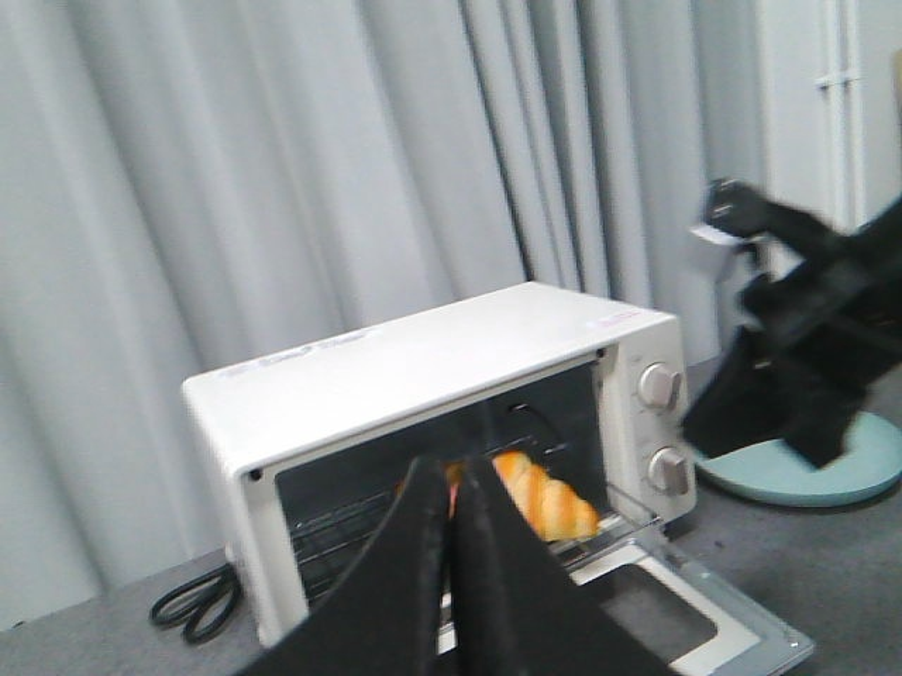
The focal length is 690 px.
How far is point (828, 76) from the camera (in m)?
0.957
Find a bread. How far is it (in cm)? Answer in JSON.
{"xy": [558, 514], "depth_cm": 49.6}
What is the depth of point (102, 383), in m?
0.636
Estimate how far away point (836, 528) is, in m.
0.582
